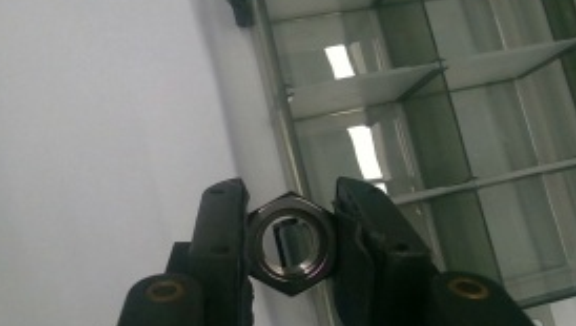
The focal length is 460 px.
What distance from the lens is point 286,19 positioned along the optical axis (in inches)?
8.64

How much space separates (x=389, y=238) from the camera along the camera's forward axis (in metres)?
0.077

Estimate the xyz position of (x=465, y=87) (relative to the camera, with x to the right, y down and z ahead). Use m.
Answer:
(0.085, -0.036, 0.230)

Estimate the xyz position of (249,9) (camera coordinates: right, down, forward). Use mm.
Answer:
(-16, -63, 191)

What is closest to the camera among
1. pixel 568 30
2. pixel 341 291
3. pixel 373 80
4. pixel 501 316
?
pixel 501 316

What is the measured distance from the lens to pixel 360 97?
201 mm

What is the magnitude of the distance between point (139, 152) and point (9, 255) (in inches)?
2.69

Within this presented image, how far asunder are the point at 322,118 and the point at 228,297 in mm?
150

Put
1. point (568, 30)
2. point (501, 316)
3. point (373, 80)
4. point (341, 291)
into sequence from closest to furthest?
point (501, 316) → point (341, 291) → point (373, 80) → point (568, 30)

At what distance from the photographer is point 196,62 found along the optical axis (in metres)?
0.209

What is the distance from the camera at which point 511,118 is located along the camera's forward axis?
23.2 cm

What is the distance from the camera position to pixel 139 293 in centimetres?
6.6

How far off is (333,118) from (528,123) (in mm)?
98

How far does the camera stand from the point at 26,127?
0.619 feet

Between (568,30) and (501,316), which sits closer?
(501,316)

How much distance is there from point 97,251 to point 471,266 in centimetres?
15.3

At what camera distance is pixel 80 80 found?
0.646ft

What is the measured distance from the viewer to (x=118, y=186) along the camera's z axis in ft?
0.628

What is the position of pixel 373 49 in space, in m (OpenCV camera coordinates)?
(0.040, -0.054, 0.225)

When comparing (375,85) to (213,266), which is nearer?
(213,266)

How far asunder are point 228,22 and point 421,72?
3.56 inches

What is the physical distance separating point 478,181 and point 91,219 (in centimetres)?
16.3

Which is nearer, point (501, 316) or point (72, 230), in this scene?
point (501, 316)
